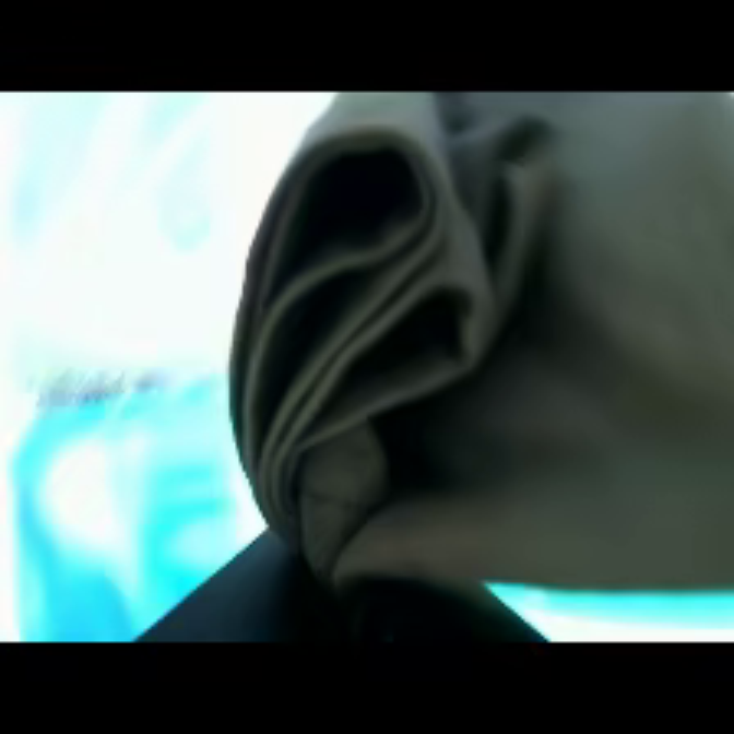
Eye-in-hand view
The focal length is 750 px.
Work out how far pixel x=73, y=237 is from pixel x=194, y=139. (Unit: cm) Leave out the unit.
12.1
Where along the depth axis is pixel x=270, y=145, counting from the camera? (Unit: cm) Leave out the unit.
52.0
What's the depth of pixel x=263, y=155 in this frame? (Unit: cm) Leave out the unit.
52.3
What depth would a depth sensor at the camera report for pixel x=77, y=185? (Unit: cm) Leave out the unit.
57.3
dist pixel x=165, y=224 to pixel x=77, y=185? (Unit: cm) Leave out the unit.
8.3
